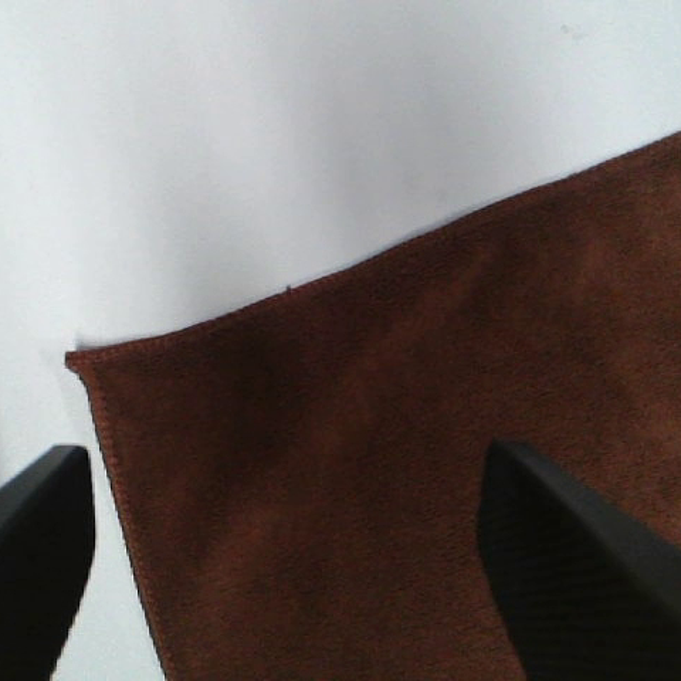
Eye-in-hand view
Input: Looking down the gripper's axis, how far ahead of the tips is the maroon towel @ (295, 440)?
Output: 3.7 in
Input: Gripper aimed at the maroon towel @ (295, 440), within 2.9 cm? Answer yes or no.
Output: No
